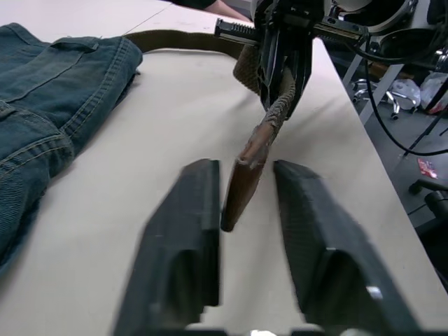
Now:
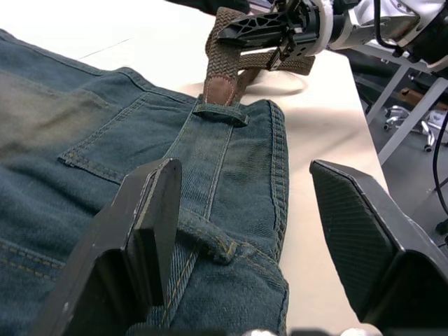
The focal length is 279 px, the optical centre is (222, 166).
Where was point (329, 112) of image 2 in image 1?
[318, 95]
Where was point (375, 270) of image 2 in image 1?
on the gripper
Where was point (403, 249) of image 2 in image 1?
on the gripper
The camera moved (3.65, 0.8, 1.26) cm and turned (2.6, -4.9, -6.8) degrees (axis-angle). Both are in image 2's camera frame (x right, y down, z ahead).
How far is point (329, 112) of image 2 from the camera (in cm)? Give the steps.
In image 1: (318, 95)
Lens distortion: small
With the camera's turn undone = (318, 95) rotated by (-2.6, 4.9, 6.8) degrees = (352, 120)
Shift in x = 352 − 329 = 23 px
Pixels from centre = 352 − 222 = 130 px
Depth = (focal length × move right − pixels from centre × move ahead) / shift = (279 × 3.65 − 130 × 1.26) / 23 = (1018.35 − 163.8) / 23 = 854.55 / 23 = 37.2 cm
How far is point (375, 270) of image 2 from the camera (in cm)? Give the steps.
In image 1: it moves with the camera, so can't triangulate
Estimated depth ≈ 6.2 cm
